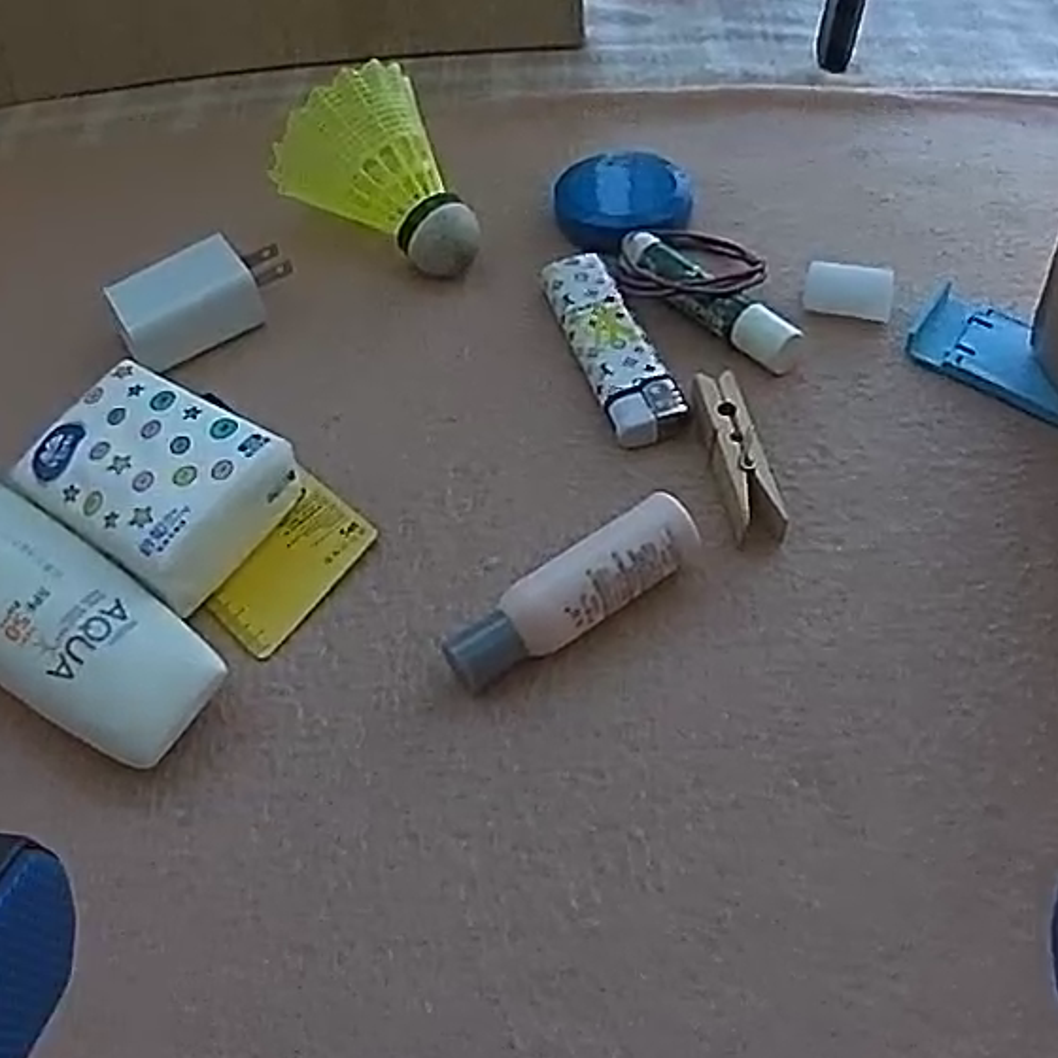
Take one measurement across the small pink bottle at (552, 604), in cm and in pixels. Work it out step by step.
Actual size ~ 7.2 cm
Edge pixels: (454, 667), (690, 517)
Size in the image = sqrt((690 - 454)**2 + (667 - 517)**2) = 280 px
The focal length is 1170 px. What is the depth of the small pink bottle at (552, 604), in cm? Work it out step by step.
Depth = focal length * actual size / size in the image = 1170 * 7.2 / 280 = 30.1 cm
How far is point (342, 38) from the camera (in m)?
0.508
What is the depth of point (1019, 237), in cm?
40.3
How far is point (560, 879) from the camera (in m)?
0.261
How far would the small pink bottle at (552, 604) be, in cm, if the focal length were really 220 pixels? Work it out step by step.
Depth = focal length * actual size / size in the image = 220 * 7.2 / 280 = 5.7 cm
